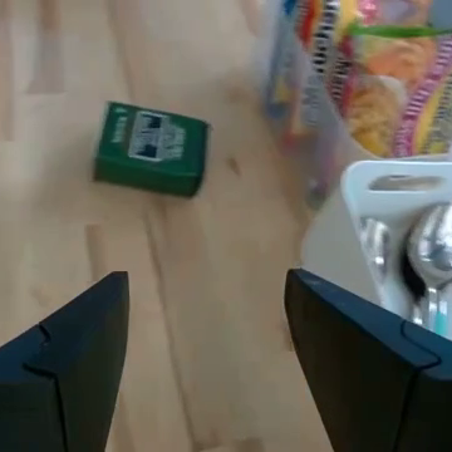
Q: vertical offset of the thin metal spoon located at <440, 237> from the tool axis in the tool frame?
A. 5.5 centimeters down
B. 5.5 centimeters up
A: A
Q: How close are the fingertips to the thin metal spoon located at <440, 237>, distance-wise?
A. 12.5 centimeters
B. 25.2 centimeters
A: B
